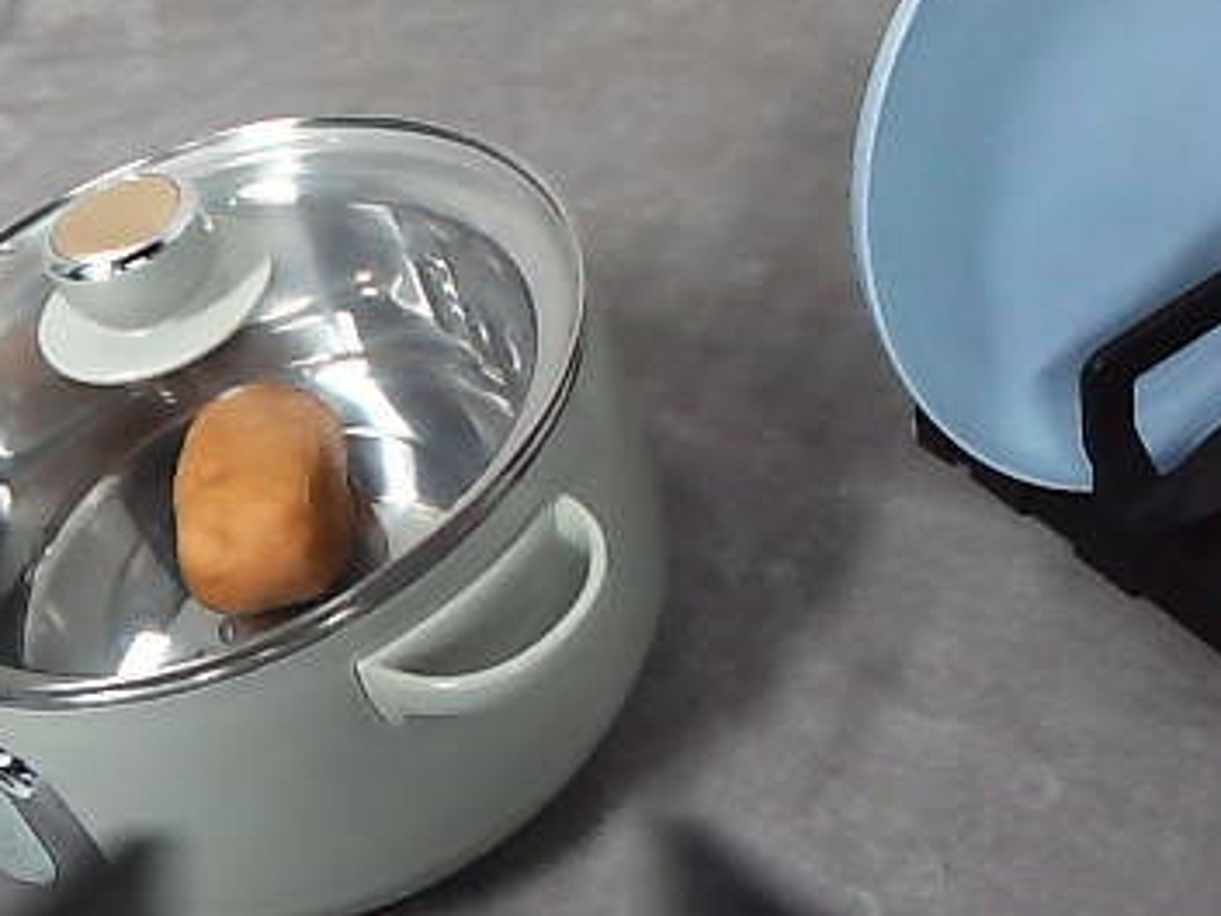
**Question:** I need the width of the potato at column 261, row 487.
A) 2.2 inches
B) 1.1 inches
**Answer:** A

**Question:** Judging from the image, how far is the blue plate at column 1163, row 43 from the potato at column 261, row 487?
A) 18.0 inches
B) 11.8 inches
**Answer:** B

**Question:** What is the depth value of the potato at column 261, row 487?
A) 37.0 inches
B) 18.9 inches
**Answer:** B

